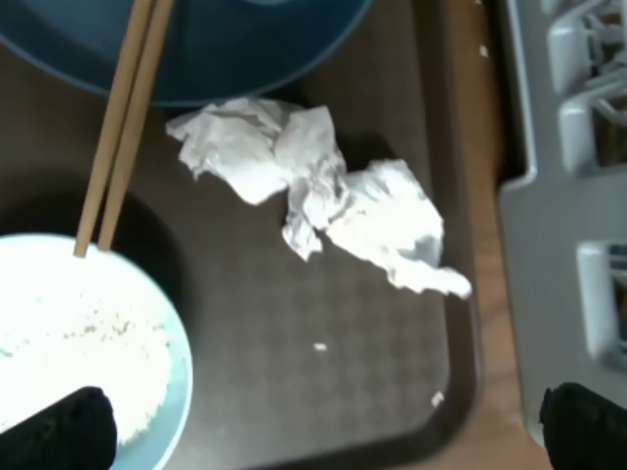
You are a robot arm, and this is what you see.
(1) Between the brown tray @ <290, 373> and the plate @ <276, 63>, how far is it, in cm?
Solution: Just about 15.8 cm.
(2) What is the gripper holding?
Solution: The gripper doesn't appear to be holding anything.
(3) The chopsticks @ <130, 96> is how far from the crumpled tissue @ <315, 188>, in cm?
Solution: Estimated: 9.2 cm.
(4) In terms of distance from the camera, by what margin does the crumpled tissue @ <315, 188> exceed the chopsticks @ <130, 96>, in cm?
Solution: It's 4.4 cm deeper.
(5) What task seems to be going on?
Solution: Clearing up after a meal
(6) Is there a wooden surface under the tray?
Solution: Yes, a brown wooden one
